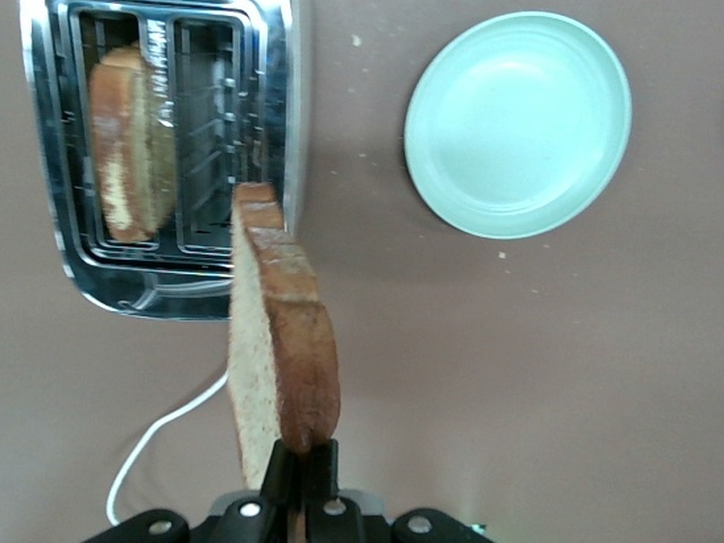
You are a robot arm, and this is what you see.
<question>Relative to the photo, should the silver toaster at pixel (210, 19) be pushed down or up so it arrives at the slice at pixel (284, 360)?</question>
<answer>down</answer>
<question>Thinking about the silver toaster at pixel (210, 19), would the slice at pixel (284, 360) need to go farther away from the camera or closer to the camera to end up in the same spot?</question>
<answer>farther</answer>
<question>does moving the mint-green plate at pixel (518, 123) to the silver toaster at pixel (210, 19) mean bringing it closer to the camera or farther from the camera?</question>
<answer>closer</answer>
